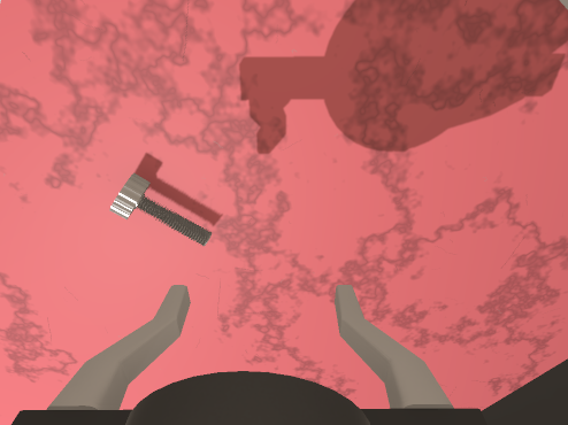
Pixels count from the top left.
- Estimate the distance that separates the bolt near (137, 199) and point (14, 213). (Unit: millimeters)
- I get 89 mm.
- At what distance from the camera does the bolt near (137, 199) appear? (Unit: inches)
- Roughly 7.2 in.
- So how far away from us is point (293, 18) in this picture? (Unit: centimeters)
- Point (293, 18) sits about 16.3 cm away.
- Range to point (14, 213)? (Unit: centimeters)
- Close to 21.2 cm.
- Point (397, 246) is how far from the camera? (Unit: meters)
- Roughly 0.228 m.
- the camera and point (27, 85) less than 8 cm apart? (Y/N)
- N
